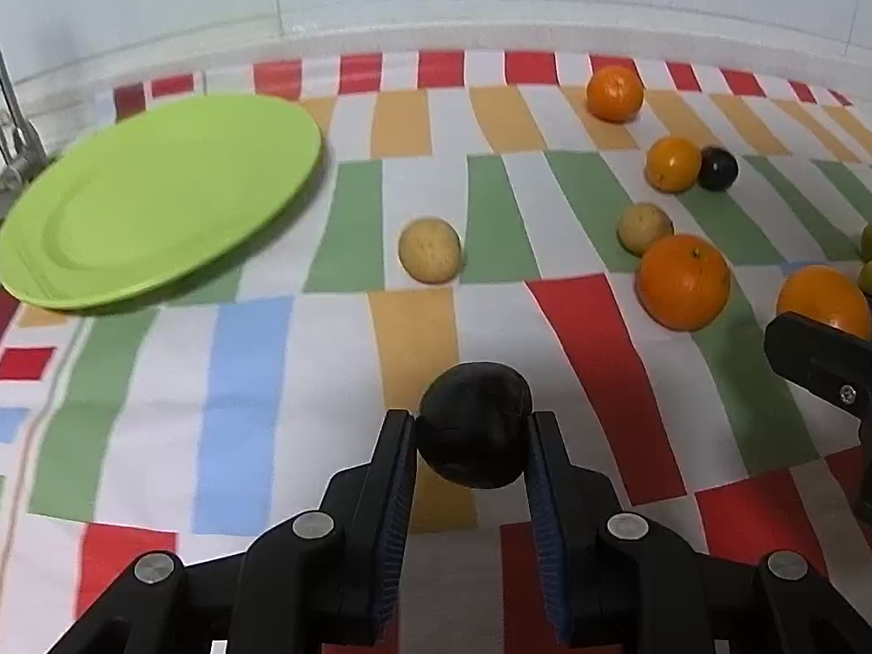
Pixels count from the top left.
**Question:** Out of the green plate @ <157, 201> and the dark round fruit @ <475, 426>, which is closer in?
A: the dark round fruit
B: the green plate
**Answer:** A

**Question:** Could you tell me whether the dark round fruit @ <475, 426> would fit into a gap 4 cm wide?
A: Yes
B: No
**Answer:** A

